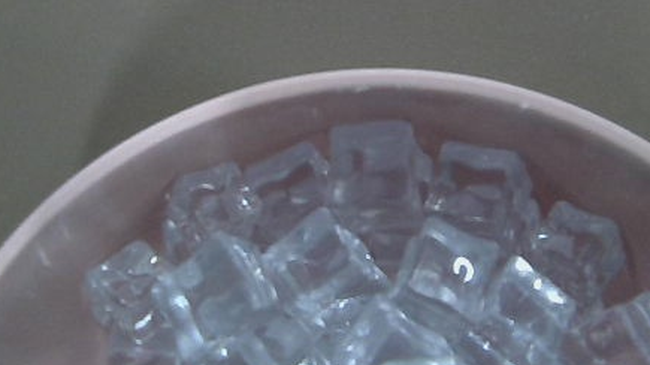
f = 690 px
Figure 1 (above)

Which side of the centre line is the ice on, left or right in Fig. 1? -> Right.
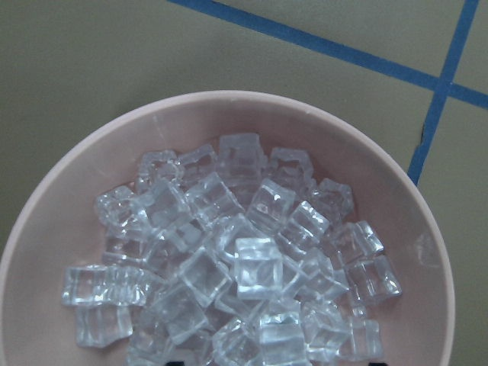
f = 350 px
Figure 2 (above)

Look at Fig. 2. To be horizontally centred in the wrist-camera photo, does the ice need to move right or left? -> Right.
